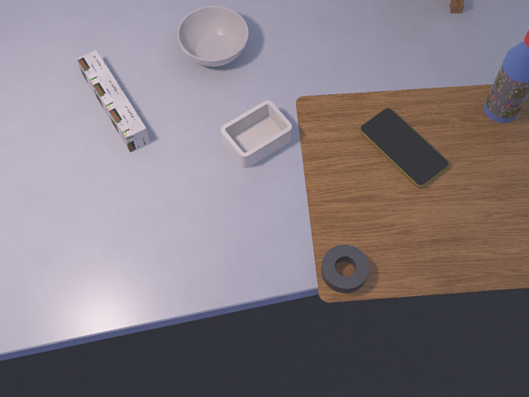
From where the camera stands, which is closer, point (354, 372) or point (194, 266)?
point (194, 266)

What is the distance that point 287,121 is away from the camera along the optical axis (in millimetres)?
1197

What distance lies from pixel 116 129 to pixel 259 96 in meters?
0.246

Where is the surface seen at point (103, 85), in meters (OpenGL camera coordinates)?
(-0.265, 0.186, -1.220)

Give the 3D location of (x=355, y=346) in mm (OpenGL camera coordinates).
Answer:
(249, -405, -2031)

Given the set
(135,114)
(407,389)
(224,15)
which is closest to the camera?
(135,114)

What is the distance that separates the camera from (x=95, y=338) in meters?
1.080

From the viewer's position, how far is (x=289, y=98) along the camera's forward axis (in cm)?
126.3

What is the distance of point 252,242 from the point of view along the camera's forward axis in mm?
1135

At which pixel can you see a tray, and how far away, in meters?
(256, 134), 1.225 meters

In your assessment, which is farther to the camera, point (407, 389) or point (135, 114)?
point (407, 389)

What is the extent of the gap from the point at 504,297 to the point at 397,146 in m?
1.070

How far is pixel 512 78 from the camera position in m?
1.141

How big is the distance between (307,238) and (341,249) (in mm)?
61

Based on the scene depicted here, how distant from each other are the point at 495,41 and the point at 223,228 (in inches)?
23.82

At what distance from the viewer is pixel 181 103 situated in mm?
1257

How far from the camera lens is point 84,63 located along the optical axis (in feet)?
4.073

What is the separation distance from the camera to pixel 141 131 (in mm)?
1182
